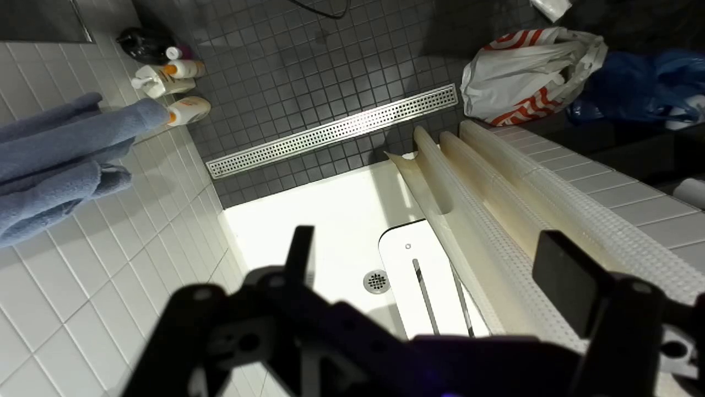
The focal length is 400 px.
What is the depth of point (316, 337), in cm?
8.7
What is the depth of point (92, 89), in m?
1.075
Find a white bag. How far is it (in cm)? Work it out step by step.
Pixel: (515, 86)
Edges: (461, 92), (605, 55)
Span in the image = sqrt((605 - 461)**2 + (92 - 55)**2) = 149 px
Physical span ~ 48.6 cm
Distance = focal length * physical span / span in the image = 400 * 48.6 / 149 = 130.5 cm
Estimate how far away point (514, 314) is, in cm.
57.2
